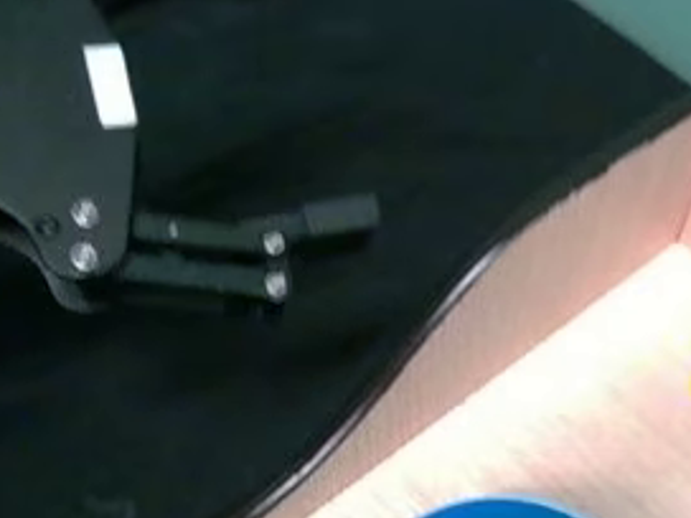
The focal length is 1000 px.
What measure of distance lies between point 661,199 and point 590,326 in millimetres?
38

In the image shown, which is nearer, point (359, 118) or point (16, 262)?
point (16, 262)

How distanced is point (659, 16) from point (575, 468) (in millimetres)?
303

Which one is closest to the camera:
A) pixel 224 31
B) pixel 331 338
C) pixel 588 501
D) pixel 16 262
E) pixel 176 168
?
pixel 588 501

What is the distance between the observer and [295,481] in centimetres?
21.5

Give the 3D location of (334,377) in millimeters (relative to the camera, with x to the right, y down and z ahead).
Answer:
(-4, 42, 354)

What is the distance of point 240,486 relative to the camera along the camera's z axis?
325 mm

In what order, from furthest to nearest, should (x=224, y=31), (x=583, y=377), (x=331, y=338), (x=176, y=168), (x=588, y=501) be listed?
(x=224, y=31), (x=176, y=168), (x=331, y=338), (x=583, y=377), (x=588, y=501)

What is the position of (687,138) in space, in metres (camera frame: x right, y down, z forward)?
(0.083, -0.030, 0.241)

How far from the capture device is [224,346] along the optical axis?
0.362 m

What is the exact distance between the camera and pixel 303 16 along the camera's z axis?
0.494m

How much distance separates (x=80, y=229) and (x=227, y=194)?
0.607 ft

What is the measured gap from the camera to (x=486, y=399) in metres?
0.247

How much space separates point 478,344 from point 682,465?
0.060 metres

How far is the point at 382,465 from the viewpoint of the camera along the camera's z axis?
0.235m

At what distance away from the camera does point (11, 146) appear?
234mm

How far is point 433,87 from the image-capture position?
0.460m

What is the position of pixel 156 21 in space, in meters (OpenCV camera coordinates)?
(-0.085, -0.108, 0.486)

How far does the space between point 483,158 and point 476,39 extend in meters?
0.084

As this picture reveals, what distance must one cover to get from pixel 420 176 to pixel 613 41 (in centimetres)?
13.9

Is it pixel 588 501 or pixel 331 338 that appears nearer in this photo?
pixel 588 501

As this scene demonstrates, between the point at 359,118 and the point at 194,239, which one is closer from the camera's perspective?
the point at 194,239

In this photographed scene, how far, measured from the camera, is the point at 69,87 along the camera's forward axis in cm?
24.1
